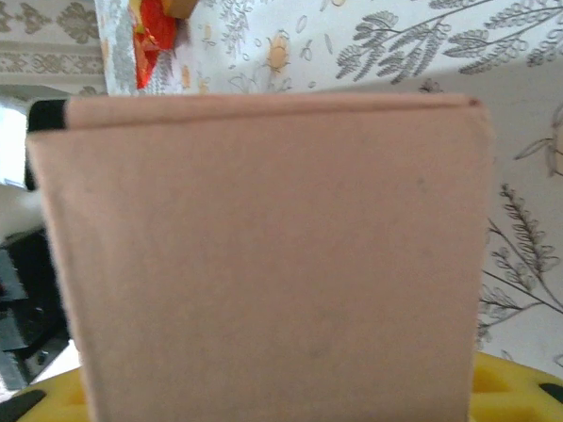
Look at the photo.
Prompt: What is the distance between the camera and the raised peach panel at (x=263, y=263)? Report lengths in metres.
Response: 0.049 metres

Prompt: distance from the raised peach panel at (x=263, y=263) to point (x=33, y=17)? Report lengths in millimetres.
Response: 774 millimetres

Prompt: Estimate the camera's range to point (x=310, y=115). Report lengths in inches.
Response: 1.8 inches

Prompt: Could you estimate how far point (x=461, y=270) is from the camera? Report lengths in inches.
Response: 2.0 inches

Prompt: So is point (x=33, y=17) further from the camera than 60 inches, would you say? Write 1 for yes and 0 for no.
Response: 0

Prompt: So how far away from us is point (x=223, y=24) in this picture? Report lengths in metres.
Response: 0.226 metres

